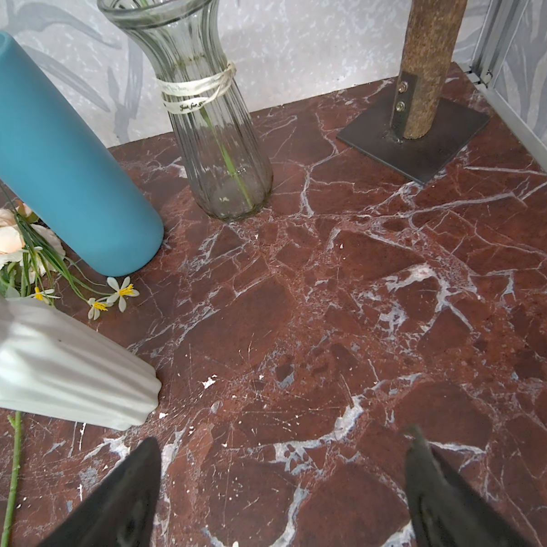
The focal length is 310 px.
Q: Would a small pan to the left move the marble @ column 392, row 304 closer to the edge of the picture?
A: yes
Q: Would it be wrong to say the gripper is to the left of the marble in the wrist camera image?
A: no
